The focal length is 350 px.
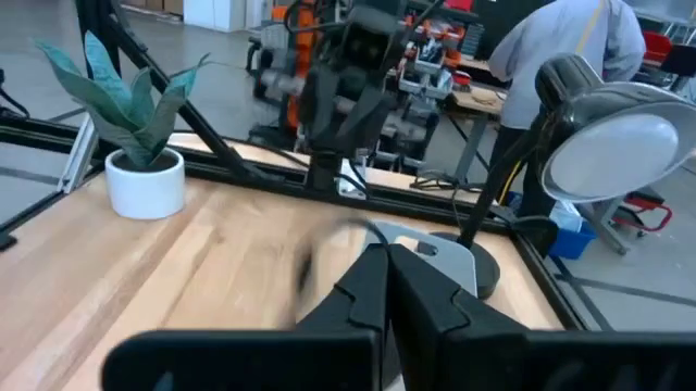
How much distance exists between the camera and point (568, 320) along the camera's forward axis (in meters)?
0.472

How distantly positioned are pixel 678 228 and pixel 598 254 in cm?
132.6

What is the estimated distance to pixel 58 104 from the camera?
2.644 meters

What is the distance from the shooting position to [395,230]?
18.18 inches

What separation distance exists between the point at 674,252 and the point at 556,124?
3.258 metres

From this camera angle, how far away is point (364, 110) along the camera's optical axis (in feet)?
1.039

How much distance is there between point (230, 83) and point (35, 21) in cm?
290.0

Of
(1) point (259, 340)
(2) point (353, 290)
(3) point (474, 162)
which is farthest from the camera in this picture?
(3) point (474, 162)

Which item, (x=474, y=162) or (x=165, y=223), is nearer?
(x=165, y=223)

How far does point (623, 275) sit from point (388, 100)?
2.615 meters

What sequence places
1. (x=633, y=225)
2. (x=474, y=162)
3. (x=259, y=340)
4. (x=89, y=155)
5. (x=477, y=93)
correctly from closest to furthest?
(x=259, y=340) → (x=89, y=155) → (x=477, y=93) → (x=633, y=225) → (x=474, y=162)

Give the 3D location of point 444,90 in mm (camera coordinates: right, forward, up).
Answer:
(559, 2073, 635)

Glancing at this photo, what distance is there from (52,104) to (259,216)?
9.967 ft

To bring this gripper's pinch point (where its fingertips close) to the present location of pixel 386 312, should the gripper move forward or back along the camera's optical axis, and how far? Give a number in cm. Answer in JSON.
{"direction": "back", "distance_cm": 3.7}

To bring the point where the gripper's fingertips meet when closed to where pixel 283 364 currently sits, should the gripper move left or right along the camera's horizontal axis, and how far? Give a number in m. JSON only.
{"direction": "left", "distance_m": 0.017}

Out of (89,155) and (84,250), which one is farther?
(89,155)

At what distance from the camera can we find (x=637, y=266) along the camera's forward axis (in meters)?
2.351

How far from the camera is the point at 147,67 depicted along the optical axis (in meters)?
0.517

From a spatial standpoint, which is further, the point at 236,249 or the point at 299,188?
the point at 299,188

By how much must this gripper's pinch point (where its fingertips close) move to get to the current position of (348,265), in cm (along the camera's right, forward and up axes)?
(-1.2, 38.6, -7.7)

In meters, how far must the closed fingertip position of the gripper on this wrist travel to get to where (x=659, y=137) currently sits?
0.303

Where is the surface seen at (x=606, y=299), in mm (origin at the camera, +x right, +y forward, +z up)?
(1461, 1980, -577)

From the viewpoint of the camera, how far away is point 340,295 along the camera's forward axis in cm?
7.1

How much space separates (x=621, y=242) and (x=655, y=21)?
3.362 meters

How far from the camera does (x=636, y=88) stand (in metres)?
0.284

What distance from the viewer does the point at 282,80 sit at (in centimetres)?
35.4

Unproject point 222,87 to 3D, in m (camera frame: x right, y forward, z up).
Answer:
(-1.341, 3.683, 1.165)
